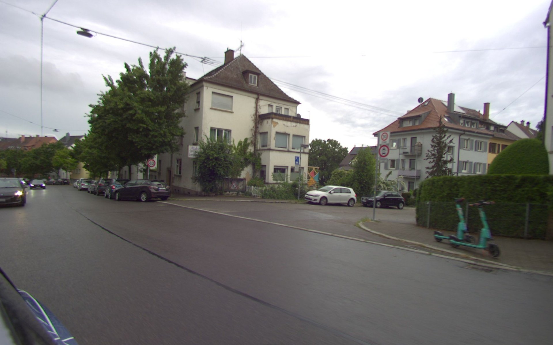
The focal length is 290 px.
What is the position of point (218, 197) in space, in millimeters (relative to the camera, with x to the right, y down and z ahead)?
(-4296, 2051, 22868)

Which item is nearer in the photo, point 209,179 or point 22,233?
point 22,233

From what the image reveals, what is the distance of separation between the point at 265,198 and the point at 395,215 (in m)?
9.40

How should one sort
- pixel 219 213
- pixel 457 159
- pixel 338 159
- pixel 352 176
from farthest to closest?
pixel 338 159
pixel 457 159
pixel 352 176
pixel 219 213

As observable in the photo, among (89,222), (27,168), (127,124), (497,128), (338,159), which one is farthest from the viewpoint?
(27,168)

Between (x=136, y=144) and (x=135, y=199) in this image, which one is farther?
(x=136, y=144)

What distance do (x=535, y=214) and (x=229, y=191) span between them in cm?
1929

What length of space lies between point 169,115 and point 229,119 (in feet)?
17.0

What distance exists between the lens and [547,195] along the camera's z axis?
8263mm

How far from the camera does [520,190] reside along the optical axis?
8712 millimetres

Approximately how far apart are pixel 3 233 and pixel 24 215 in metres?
4.63

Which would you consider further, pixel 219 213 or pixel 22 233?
pixel 219 213

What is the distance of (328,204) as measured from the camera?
22747 mm

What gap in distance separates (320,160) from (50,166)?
67.1 meters

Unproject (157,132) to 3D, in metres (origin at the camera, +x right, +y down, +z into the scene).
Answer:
(-9.63, -3.22, 24.20)

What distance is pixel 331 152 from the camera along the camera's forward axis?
75700 mm

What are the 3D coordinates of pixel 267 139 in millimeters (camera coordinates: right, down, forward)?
(-406, -2817, 25751)

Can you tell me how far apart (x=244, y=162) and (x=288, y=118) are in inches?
224

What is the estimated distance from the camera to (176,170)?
28637 millimetres

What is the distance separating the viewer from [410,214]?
2084cm

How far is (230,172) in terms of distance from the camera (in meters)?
23.1

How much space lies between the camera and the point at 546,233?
815 cm

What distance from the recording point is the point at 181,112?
2883 centimetres
